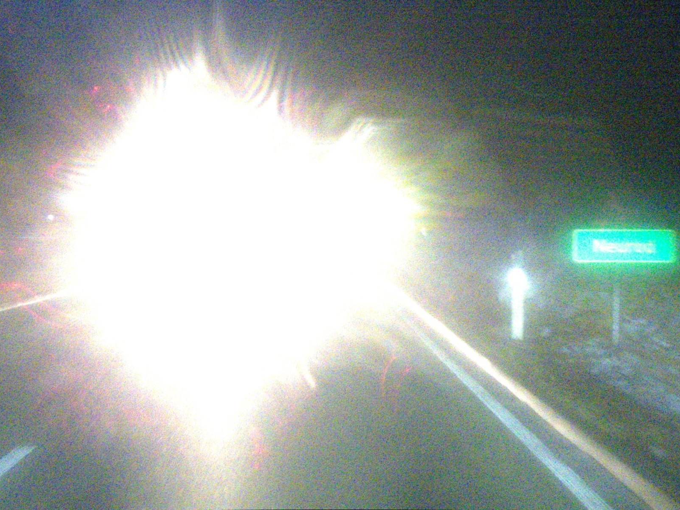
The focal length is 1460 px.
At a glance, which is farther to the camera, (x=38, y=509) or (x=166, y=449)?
(x=166, y=449)

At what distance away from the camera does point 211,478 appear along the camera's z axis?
28.5ft

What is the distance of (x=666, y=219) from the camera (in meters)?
15.5

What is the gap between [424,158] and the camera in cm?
6636

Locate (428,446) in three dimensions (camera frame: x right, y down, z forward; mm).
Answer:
(587, 1273, 9725)

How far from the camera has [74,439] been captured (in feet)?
33.5

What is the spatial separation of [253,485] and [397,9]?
58.5m

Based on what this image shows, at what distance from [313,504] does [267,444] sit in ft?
6.97

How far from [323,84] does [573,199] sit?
51.1 meters

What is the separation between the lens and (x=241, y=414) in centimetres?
1170

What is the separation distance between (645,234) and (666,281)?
1.79 ft

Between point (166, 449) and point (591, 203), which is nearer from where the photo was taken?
point (166, 449)

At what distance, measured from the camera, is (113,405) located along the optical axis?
1217 centimetres

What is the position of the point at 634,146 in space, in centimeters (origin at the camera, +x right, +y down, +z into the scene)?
(313, -114, 1549)

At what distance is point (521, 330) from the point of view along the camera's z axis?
1726 centimetres

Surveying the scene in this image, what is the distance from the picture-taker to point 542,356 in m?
15.2

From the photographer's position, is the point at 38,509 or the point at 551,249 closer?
the point at 38,509

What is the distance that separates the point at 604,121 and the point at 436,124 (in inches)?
2006

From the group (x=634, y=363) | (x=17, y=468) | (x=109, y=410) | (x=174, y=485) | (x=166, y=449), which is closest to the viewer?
(x=174, y=485)

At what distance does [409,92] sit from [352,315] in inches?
409

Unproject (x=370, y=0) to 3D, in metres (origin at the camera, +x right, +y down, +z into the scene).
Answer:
(1.37, -11.37, 65.50)

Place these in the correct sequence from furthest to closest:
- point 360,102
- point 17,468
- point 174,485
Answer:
point 360,102
point 17,468
point 174,485

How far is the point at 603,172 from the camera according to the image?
1555 cm
